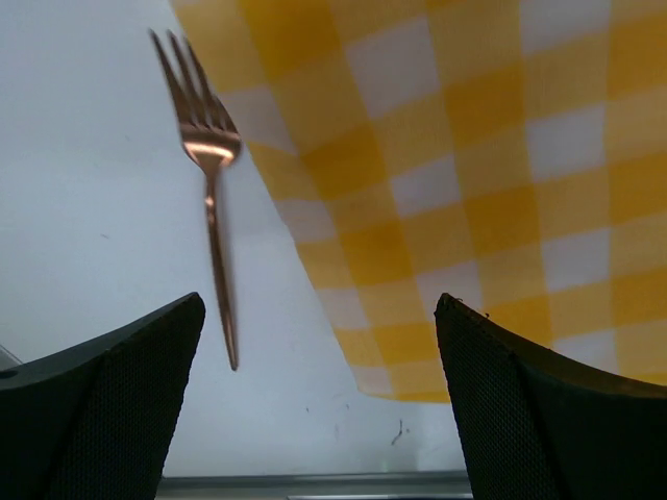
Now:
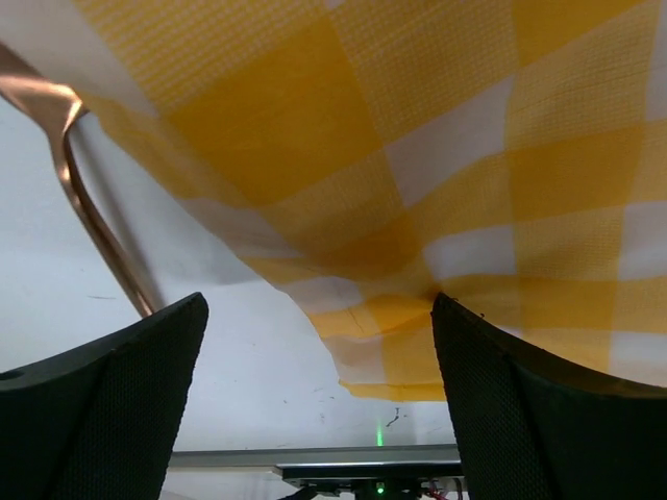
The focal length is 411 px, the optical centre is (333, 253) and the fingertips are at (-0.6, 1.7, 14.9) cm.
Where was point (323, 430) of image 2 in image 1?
[336, 447]
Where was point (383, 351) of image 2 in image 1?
[392, 350]
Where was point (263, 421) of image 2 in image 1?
[283, 436]
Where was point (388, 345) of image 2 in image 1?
[396, 345]
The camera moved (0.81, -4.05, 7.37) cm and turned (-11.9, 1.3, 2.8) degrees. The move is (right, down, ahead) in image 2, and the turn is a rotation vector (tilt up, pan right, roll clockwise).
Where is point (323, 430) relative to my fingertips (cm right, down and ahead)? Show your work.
In image 1: (336, 447)
Lens distortion: small
With the camera's turn undone = (336, 447) rotated by (11.9, -1.3, -2.8) degrees = (334, 351)
Disparity in y = 351 - 430 = -79 px
Pixels from centre = 351 - 253 = 98 px
Depth = (focal length · move down - pixels from centre · move ahead) / disparity = (411 · (-4.05) - 98 · 7.37) / (-79) = (-1664.55 - 722.26) / (-79) = -2386.81 / (-79) = 30.2 cm
Right of the camera = (x - centre x) · depth / focal length = (323 - 333) · 30.2 / 411 = -0.7 cm
Down from the camera = (y - centre y) · depth / focal length = (430 - 253) · 30.2 / 411 = 13.0 cm
From the fingertips = (right, down, depth) - fingertips = (-0.7, 13.0, 30.2) - (-0.6, 1.7, 14.9) = (-0.1, 11.3, 15.3) cm
Is that point where the fingertips would close? no
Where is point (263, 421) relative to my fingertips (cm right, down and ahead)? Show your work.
In image 1: (283, 436)
Lens distortion: small
With the camera's turn undone = (283, 436) rotated by (11.9, -1.3, -2.8) degrees = (284, 344)
Disparity in y = 344 - 421 = -77 px
Pixels from centre = 344 - 253 = 91 px
Depth = (focal length · move down - pixels from centre · move ahead) / disparity = (411 · (-4.05) - 91 · 7.37) / (-77) = (-1664.55 - 670.67) / (-77) = -2335.22 / (-77) = 30.3 cm
Right of the camera = (x - centre x) · depth / focal length = (263 - 333) · 30.3 / 411 = -5.2 cm
Down from the camera = (y - centre y) · depth / focal length = (421 - 253) · 30.3 / 411 = 12.4 cm
From the fingertips = (right, down, depth) - fingertips = (-5.2, 12.4, 30.3) - (-0.6, 1.7, 14.9) = (-4.6, 10.7, 15.4) cm
Is that point where the fingertips would close? no
